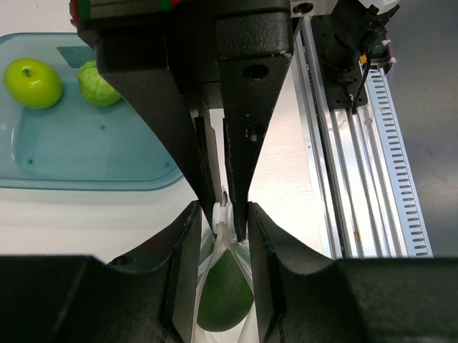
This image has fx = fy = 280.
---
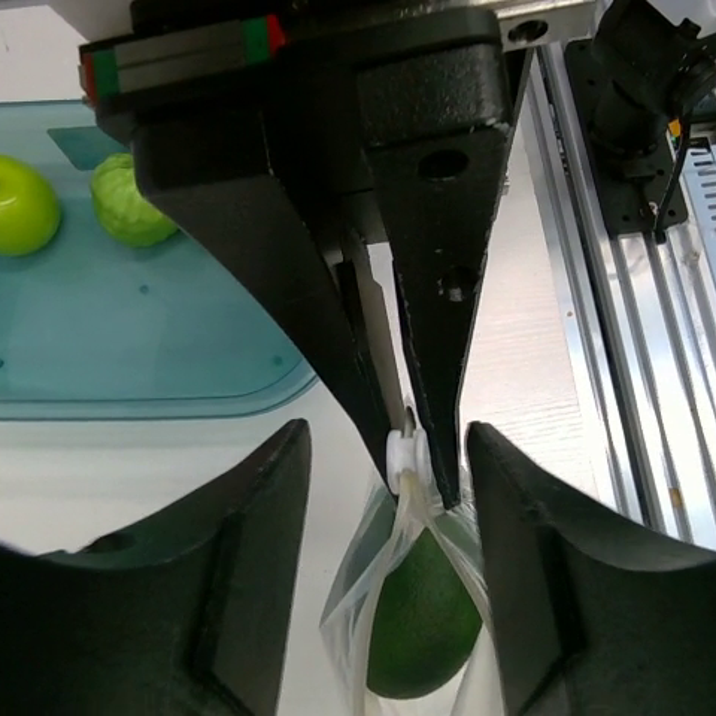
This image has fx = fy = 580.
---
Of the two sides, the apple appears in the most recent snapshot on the left.
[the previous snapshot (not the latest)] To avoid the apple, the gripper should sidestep right.
